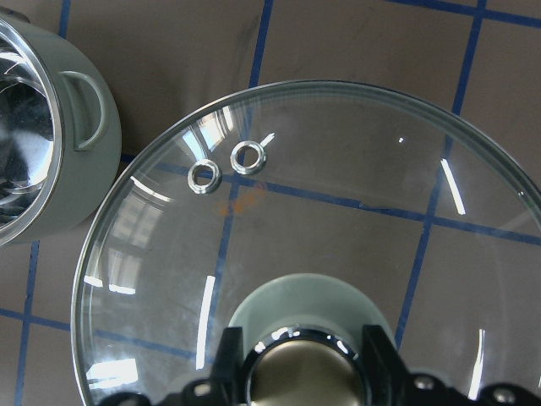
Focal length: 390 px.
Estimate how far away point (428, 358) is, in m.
0.459
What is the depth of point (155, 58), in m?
0.469
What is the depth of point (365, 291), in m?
0.469
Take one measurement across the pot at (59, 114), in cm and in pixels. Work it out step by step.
Actual span ≈ 20.4 cm
Edge pixels: (60, 37), (60, 229)
Span in the image = 229 - 37 = 192 px
